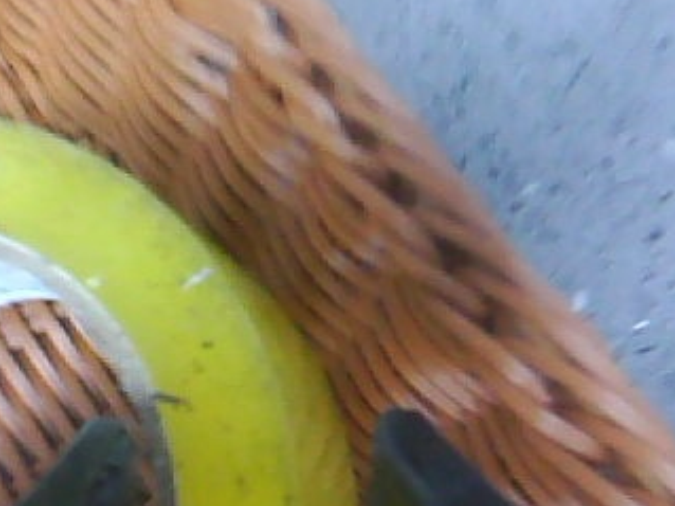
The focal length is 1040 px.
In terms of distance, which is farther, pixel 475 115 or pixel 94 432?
pixel 475 115

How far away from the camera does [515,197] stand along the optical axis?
0.698ft

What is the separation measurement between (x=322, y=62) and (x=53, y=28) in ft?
0.205

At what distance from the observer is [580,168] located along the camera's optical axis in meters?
0.214

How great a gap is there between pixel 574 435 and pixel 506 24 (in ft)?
0.369

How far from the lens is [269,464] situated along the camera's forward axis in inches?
4.80

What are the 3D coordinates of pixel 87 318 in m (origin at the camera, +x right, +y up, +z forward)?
(-0.031, -0.008, 0.128)

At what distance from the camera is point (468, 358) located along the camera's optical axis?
14.1cm

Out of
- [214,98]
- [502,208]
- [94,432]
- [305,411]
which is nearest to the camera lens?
[94,432]

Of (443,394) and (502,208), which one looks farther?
(502,208)

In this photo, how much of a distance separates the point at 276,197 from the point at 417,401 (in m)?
0.036

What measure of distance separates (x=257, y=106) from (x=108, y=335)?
43 mm

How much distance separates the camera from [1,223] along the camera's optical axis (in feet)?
0.427

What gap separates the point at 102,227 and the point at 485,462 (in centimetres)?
6.2

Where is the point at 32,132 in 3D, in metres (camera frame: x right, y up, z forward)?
(-0.040, 0.016, 0.134)

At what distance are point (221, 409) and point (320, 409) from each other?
2.5 cm

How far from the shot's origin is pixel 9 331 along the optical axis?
0.191m

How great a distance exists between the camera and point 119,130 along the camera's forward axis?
0.182 metres

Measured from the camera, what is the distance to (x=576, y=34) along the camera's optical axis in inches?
8.74

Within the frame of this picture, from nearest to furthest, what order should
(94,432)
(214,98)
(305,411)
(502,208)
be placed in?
(94,432) → (305,411) → (214,98) → (502,208)

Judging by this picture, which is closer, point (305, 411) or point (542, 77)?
point (305, 411)

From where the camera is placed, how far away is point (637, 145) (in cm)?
21.5

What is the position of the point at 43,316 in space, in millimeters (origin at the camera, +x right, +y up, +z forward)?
(-55, -12, 190)
